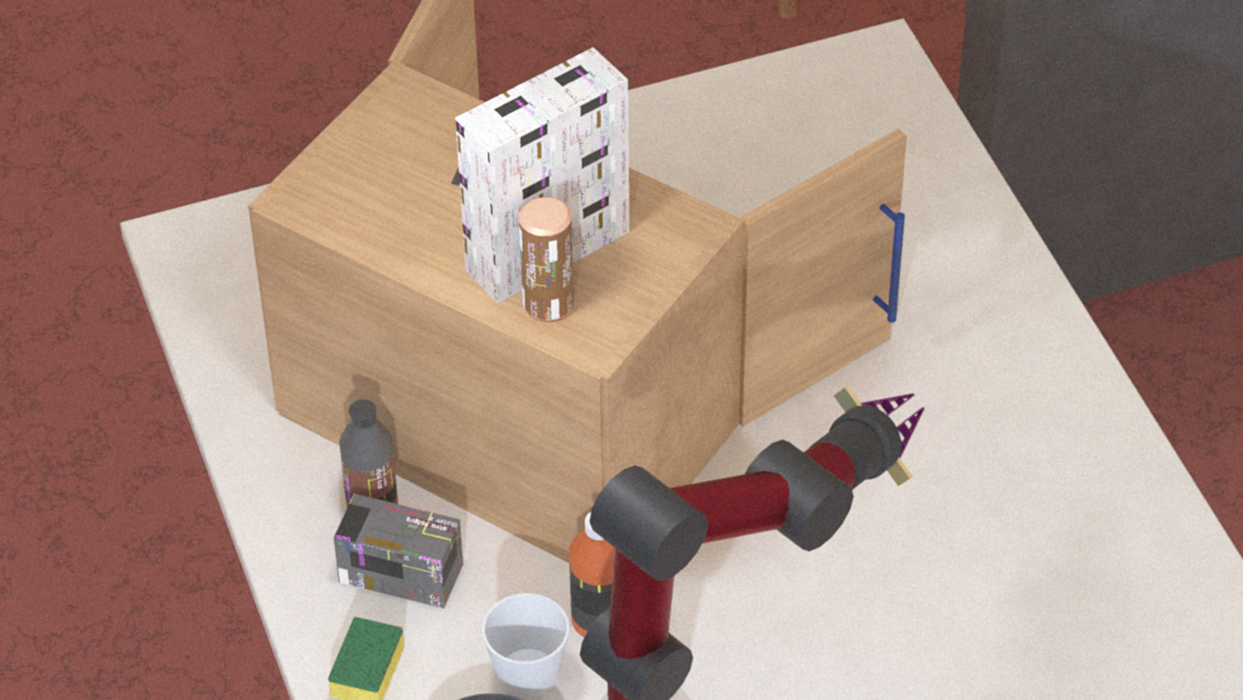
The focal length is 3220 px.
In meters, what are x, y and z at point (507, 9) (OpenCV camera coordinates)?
(-0.187, -0.558, 5.281)

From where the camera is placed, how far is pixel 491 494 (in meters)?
3.521

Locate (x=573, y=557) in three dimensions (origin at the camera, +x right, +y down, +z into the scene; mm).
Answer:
(-50, 217, 3376)

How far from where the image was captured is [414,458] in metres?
3.564

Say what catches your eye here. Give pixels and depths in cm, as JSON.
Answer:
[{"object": "cup", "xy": [526, 642], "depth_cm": 343.6}, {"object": "box", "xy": [399, 551], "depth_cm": 343.5}]

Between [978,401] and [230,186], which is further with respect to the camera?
[230,186]

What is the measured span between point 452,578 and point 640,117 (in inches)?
29.86

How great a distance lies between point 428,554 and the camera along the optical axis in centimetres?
343.2

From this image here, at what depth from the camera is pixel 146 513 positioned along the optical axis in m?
4.583

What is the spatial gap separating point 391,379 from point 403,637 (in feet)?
0.914

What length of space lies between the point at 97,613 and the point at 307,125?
38.93 inches

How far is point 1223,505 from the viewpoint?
180.13 inches

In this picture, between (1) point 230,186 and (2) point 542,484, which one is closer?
(2) point 542,484

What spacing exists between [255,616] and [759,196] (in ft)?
3.412

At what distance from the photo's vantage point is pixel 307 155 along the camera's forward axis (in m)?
3.474

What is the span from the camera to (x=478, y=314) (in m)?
3.318

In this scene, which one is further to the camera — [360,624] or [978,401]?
[978,401]

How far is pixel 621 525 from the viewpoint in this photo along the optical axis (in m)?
3.052
